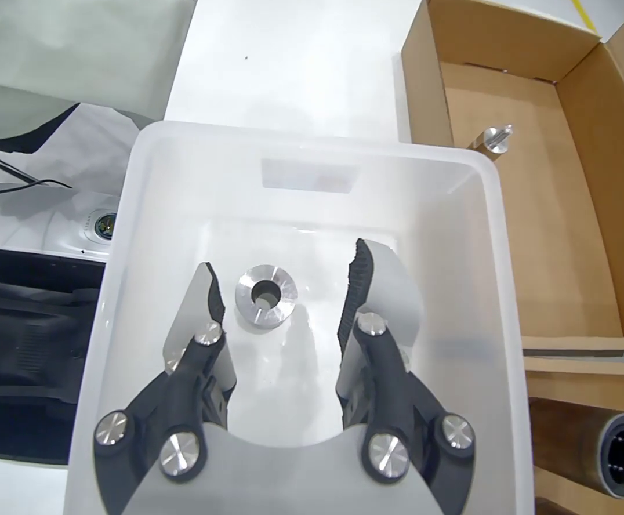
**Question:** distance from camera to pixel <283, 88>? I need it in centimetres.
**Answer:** Depth: 28.3 cm.

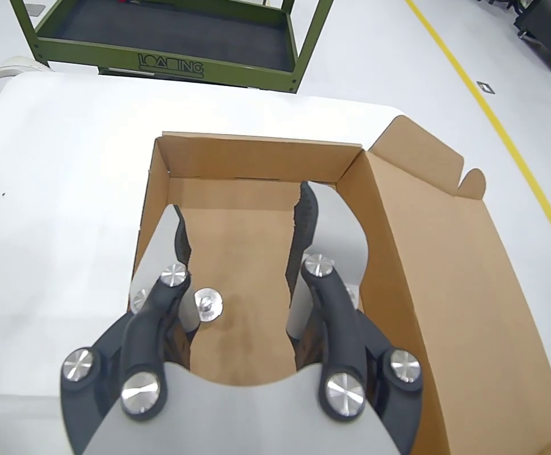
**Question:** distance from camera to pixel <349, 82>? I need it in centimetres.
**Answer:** Depth: 139.5 cm.

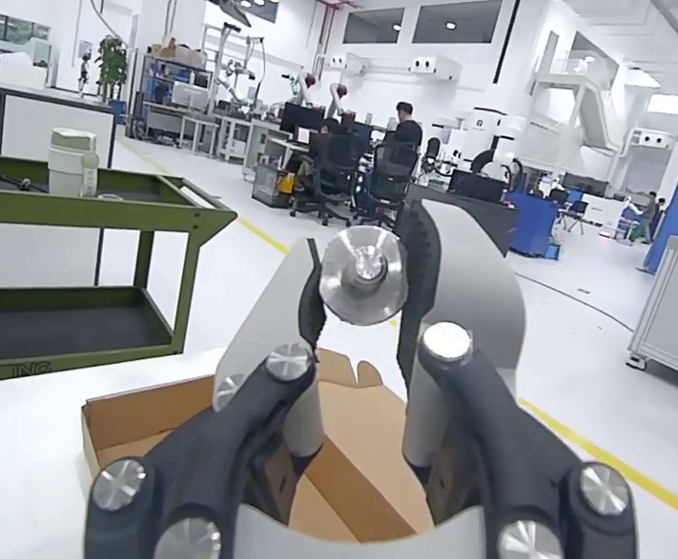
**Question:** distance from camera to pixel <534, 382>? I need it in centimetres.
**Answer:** Depth: 220.3 cm.

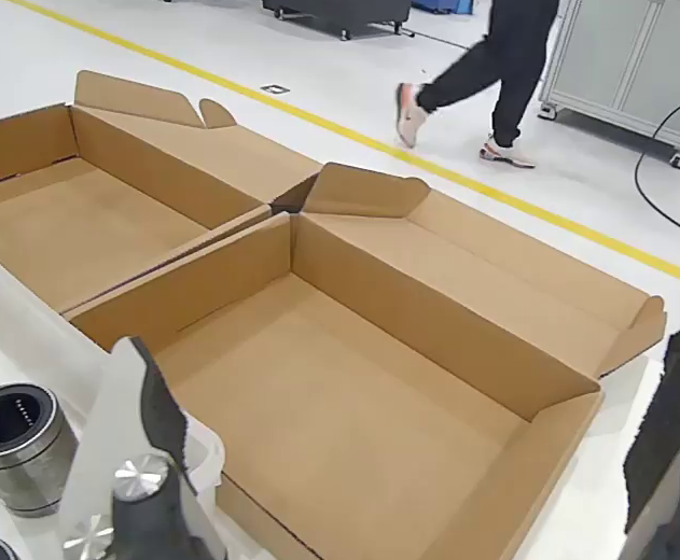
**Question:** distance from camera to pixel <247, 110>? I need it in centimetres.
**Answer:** Depth: 242.9 cm.

